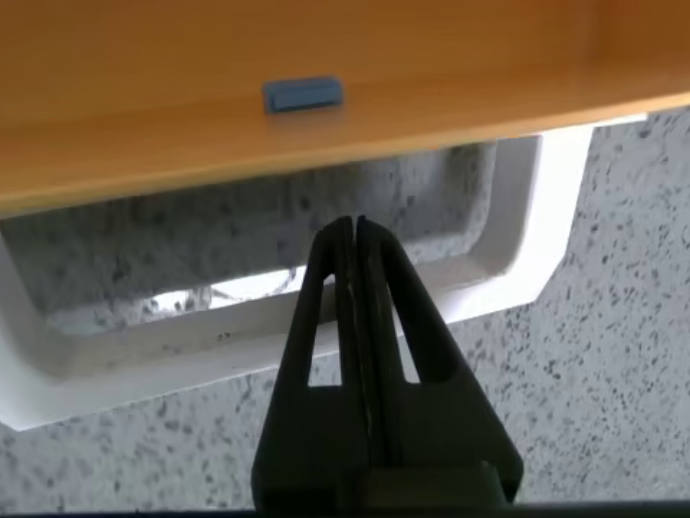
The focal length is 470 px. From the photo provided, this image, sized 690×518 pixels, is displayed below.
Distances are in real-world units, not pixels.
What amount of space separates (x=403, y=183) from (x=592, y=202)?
2.94 inches

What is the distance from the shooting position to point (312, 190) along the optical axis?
131 millimetres

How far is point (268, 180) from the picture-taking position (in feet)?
0.413

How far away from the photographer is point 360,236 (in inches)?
4.52

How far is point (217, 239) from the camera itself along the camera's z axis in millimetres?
127

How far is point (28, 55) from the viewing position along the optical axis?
9.7cm

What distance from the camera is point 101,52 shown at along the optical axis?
0.332 ft

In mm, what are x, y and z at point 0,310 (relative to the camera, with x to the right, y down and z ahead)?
(-77, 11, 98)

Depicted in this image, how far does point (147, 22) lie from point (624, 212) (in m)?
0.167

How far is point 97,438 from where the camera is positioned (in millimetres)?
135

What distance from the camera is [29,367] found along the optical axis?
0.104m

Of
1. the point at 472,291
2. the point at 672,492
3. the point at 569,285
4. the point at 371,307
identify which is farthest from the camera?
the point at 672,492

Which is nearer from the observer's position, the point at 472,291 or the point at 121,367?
the point at 121,367

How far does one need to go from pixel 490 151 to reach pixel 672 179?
0.081 metres

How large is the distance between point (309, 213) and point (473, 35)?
0.065 m

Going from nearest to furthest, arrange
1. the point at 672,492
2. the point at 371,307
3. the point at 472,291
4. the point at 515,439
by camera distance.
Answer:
the point at 371,307
the point at 472,291
the point at 515,439
the point at 672,492

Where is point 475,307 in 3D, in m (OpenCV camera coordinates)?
(0.039, 0.015, 0.144)

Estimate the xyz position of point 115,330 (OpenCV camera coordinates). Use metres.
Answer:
(-0.064, 0.020, 0.125)

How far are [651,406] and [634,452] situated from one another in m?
0.027

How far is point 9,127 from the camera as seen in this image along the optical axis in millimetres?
102

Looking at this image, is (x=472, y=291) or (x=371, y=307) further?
(x=472, y=291)

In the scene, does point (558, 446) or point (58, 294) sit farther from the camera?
point (558, 446)

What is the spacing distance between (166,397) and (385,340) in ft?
0.280
